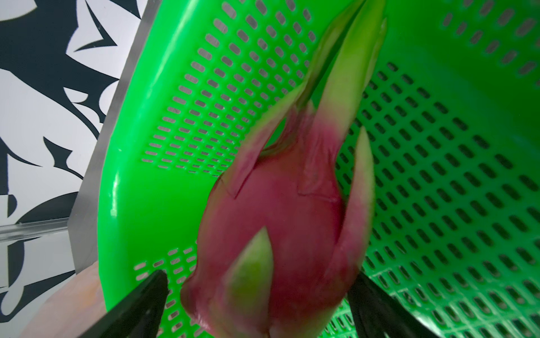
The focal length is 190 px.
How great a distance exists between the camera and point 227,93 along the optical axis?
0.402ft

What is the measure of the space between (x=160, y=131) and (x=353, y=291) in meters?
0.14

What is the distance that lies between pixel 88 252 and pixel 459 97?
0.69m

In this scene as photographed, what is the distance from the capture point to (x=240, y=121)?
14.4cm

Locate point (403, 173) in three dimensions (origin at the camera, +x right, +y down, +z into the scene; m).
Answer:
(0.085, 0.002, 0.111)

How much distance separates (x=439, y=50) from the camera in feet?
0.32

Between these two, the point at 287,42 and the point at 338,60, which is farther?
the point at 287,42

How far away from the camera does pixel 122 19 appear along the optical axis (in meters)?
0.33

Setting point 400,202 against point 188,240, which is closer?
point 400,202

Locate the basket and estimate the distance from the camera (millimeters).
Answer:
(140,190), 146 millimeters

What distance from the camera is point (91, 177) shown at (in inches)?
18.16

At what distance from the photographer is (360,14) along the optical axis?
0.292 feet

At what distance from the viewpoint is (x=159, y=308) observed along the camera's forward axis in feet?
0.28

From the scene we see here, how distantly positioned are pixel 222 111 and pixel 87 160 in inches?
22.58

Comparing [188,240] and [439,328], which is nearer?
[439,328]

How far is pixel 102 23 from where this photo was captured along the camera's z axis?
12.77 inches

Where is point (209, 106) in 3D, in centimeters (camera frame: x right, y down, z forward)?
(-3.2, -3.9, 12.4)

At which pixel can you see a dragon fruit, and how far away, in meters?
(278, 222), 0.071 meters
